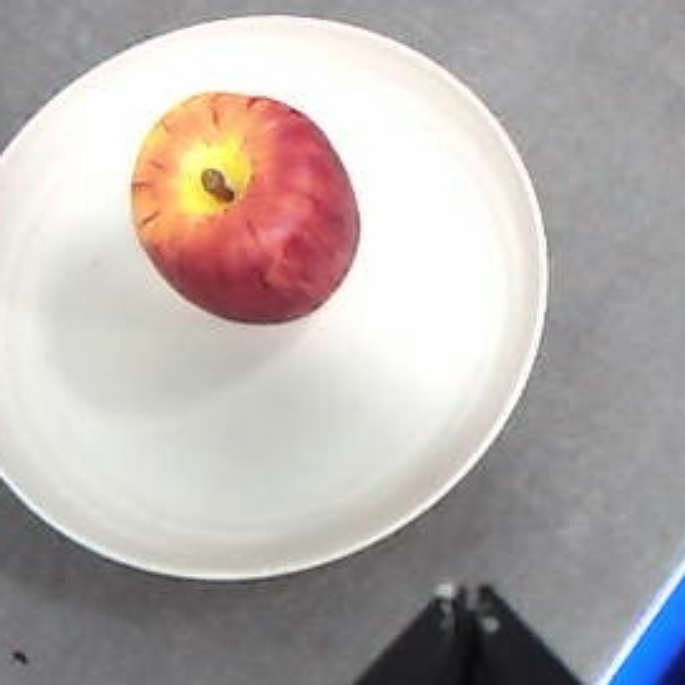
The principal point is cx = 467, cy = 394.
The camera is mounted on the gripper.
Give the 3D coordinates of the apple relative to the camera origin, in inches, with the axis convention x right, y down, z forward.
(-2.6, -2.2, 13.1)
